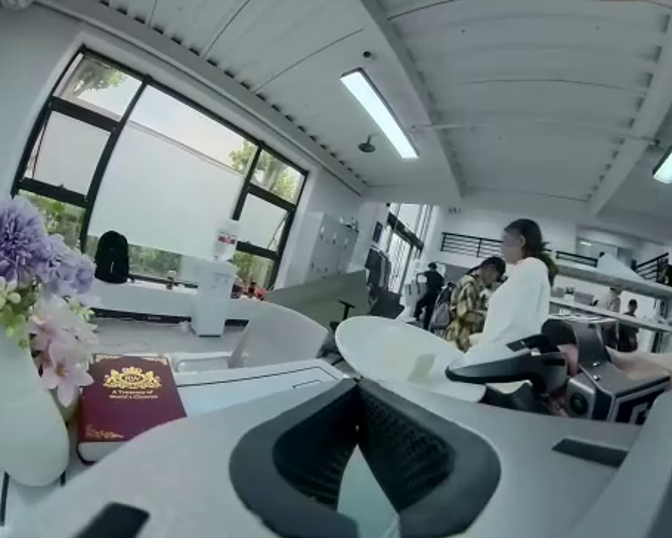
[INFO] sensor-to-spot at (409, 226) distance: 4.73 meters
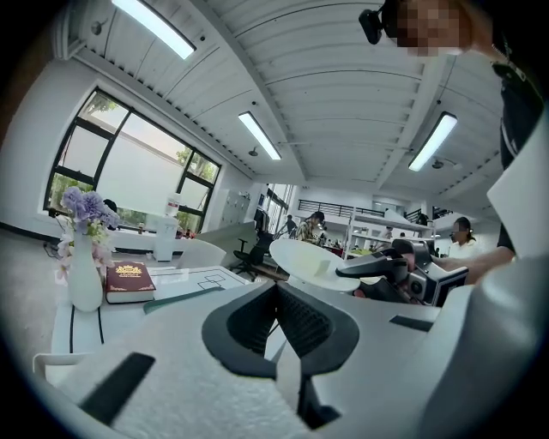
[INFO] sensor-to-spot at (160, 211) distance: 2.33 meters
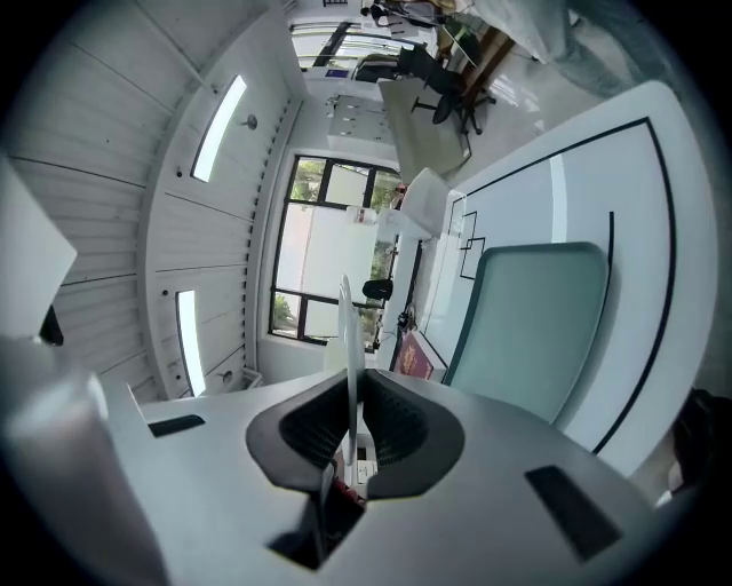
[INFO] sensor-to-spot at (260, 158) distance: 2.20 meters
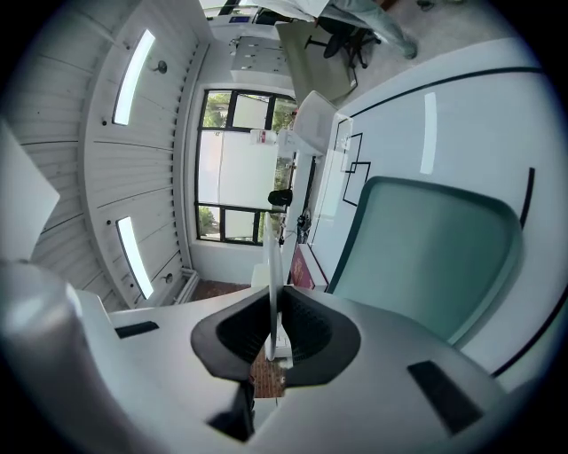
[INFO] sensor-to-spot at (286, 100) distance: 2.36 meters
